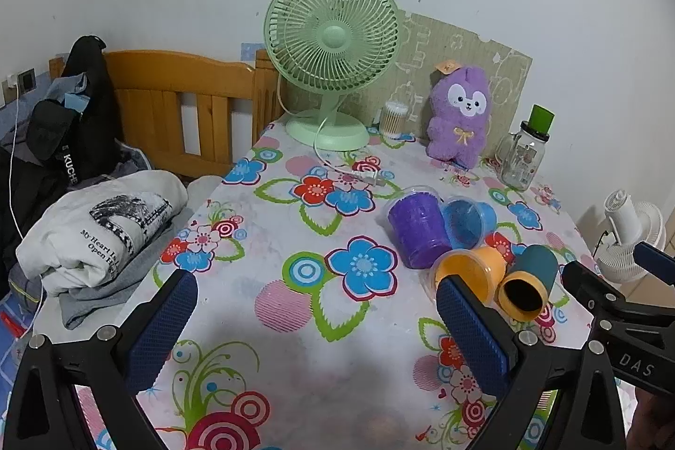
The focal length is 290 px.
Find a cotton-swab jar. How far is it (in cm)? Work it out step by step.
Location: (394, 112)
Edges: (388, 137), (398, 101)
Apparent span = sqrt((398 - 388)^2 + (137 - 101)^2) = 37 px
Physical span ≈ 8.3 cm
Depth = focal length * physical span / apparent span = 290 * 8.3 / 37 = 65.1 cm
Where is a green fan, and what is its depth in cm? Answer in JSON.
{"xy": [331, 25], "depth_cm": 37.3}
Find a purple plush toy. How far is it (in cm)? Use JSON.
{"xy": [462, 102], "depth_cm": 51.7}
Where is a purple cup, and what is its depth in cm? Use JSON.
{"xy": [415, 216], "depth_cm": 32.1}
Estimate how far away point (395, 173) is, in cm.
50.1
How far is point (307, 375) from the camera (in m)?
0.21
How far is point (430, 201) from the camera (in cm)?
32.7
